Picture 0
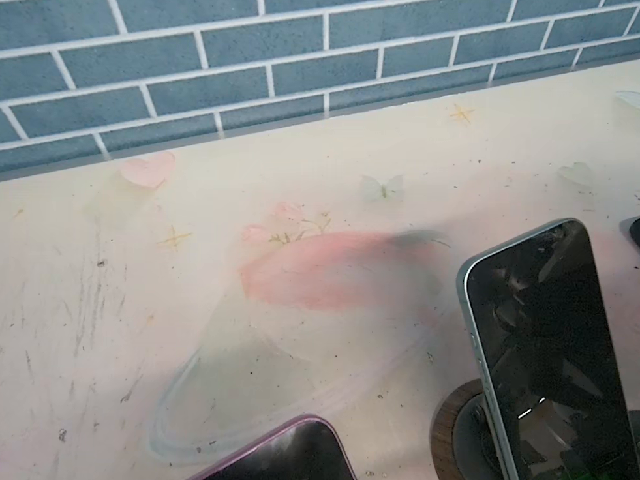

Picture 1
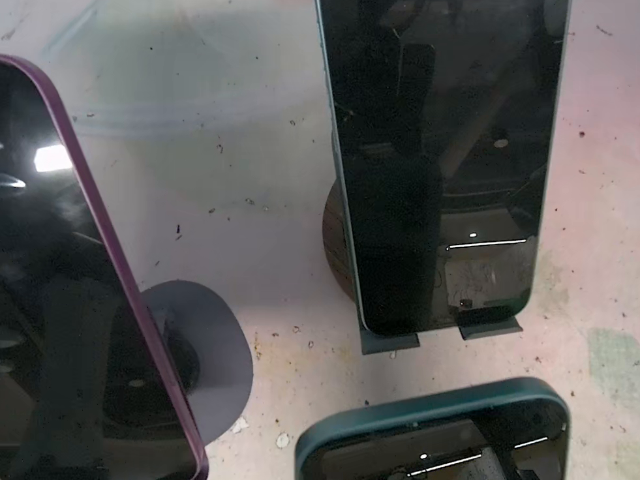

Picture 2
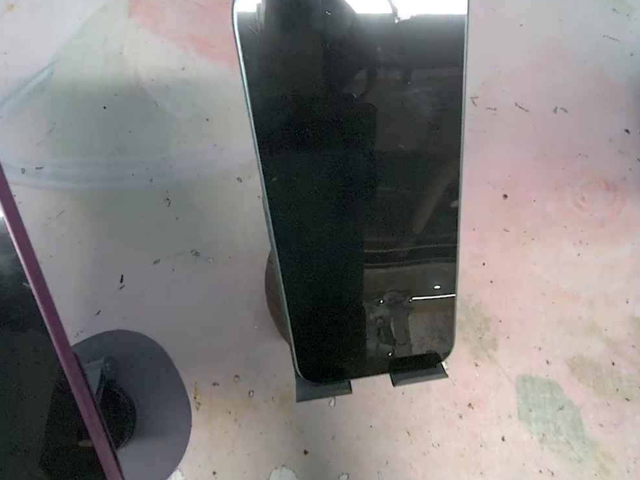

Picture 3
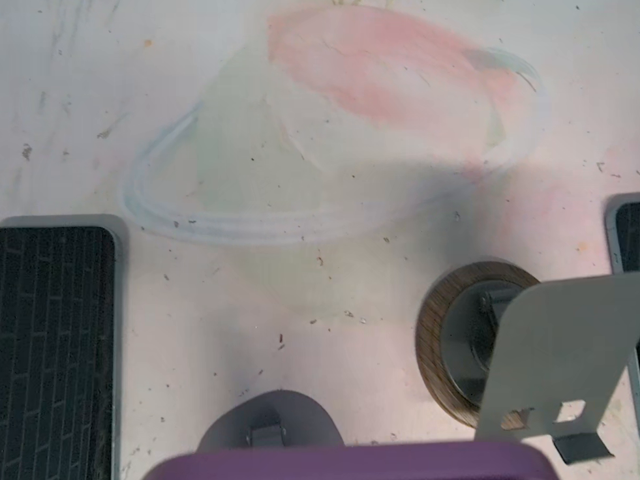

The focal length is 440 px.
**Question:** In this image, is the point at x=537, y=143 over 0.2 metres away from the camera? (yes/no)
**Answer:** Yes.

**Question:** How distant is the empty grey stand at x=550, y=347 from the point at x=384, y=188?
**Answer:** Roughly 0.135 metres.

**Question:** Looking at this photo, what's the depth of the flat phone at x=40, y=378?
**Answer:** Roughly 0.235 metres.

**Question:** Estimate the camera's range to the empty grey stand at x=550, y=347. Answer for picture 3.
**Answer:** Roughly 0.177 metres.

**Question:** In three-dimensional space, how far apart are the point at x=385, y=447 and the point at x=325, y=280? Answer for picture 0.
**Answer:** Roughly 0.134 metres.

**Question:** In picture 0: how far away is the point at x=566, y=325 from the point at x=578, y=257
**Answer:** Roughly 0.031 metres.

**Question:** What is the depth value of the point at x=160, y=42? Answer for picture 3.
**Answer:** Roughly 0.288 metres.

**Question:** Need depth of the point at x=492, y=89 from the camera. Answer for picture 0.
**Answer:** Roughly 0.519 metres.

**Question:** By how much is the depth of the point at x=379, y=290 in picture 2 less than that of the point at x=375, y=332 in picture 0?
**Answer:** 0.156 metres.

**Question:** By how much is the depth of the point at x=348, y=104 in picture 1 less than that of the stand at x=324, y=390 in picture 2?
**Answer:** 0.051 metres.

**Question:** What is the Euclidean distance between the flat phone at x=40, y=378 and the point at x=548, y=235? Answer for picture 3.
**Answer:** Roughly 0.305 metres.

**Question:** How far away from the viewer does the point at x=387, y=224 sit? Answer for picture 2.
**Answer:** Roughly 0.164 metres.

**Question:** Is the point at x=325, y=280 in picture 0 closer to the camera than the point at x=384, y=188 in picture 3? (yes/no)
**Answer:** No.

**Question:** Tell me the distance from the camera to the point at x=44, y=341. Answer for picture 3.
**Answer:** Roughly 0.239 metres.

